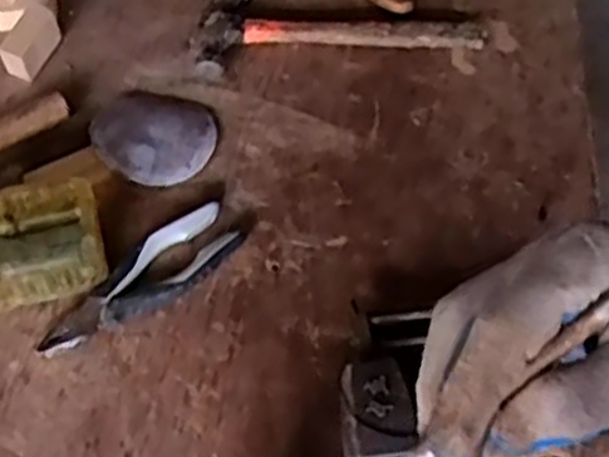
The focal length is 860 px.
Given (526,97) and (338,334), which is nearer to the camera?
(338,334)

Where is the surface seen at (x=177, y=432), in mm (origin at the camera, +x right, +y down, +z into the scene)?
(-100, 161, 674)

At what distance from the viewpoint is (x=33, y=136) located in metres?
0.809

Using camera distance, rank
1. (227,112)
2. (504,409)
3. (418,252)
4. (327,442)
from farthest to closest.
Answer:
(227,112) > (418,252) > (327,442) > (504,409)

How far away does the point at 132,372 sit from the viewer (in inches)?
27.54

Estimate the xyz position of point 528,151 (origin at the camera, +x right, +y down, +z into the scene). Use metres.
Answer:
(0.212, -0.073, 0.823)

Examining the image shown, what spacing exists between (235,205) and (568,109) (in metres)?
0.337

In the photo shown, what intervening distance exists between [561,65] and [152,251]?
1.477ft

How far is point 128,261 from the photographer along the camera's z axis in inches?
28.75

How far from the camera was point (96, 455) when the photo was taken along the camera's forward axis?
0.659m

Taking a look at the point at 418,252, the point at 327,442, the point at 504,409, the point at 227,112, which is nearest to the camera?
the point at 504,409

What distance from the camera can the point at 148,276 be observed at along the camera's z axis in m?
0.737

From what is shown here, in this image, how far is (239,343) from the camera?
71.2cm

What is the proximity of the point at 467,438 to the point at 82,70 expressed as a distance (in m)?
0.677

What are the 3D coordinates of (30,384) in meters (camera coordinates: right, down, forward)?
(-0.222, 0.127, 0.686)

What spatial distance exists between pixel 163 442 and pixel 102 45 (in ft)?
1.423

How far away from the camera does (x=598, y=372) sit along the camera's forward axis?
32.3 centimetres

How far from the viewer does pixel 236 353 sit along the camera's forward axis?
709 millimetres

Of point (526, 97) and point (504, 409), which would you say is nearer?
point (504, 409)

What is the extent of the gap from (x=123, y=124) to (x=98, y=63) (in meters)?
0.114

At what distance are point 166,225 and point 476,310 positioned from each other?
1.451 ft

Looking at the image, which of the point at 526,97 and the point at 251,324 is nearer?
the point at 251,324

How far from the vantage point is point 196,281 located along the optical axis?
74.4 cm
